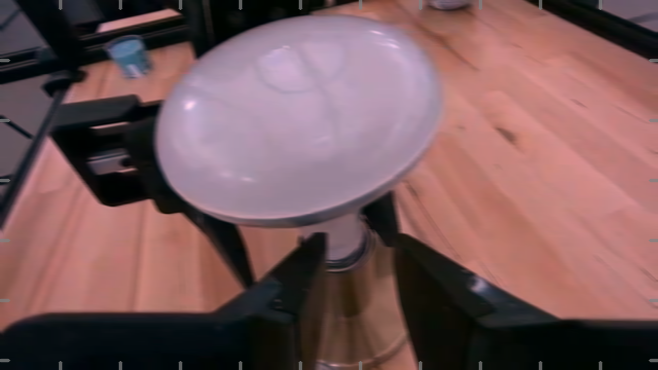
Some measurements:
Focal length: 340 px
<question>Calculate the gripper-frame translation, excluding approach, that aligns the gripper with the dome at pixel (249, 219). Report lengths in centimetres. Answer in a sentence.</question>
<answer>The in-plane displacement between the gripper axis and the dome at pixel (249, 219) amounts to 3.4 cm to the left and 1.4 cm up.</answer>
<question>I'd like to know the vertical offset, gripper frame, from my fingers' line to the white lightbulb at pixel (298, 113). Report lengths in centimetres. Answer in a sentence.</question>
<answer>Aligning the fingers with the white lightbulb at pixel (298, 113), as seen in the wrist camera, takes a vertical move of 4.1 cm up.</answer>
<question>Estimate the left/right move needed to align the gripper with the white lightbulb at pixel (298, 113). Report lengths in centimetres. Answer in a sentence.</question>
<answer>For the fingers to line up with the white lightbulb at pixel (298, 113), the hand should shift 2.1 cm to the left.</answer>
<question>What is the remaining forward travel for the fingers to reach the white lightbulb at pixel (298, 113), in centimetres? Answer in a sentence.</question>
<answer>Along where the gripper points, the separation between its tips and the white lightbulb at pixel (298, 113) is 1.2 cm.</answer>
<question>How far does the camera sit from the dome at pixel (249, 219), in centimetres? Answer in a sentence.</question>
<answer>Relative to the camera, the dome at pixel (249, 219) sits at a depth of 9.6 cm.</answer>
